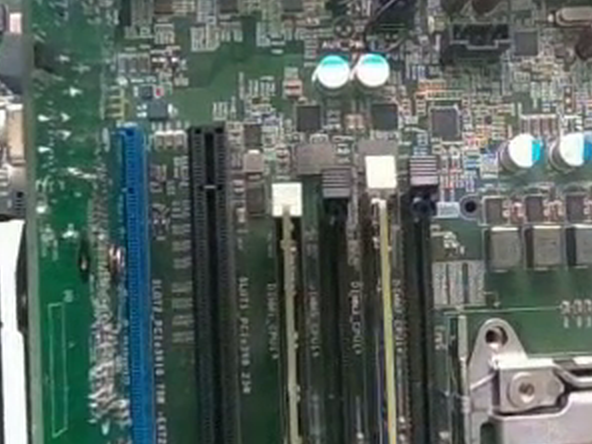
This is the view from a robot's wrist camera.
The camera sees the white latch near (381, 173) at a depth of 18 centimeters.
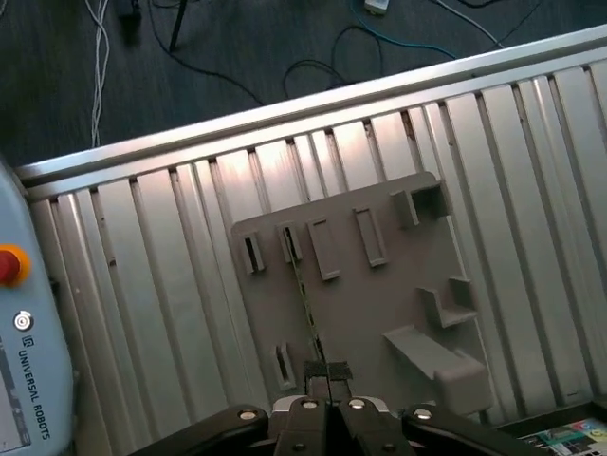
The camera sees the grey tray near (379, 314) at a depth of 36 centimeters.
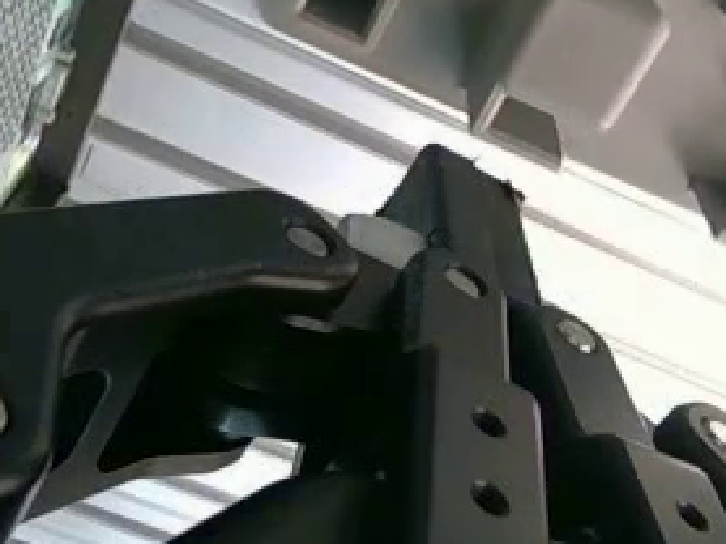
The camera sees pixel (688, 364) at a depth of 43 centimeters.
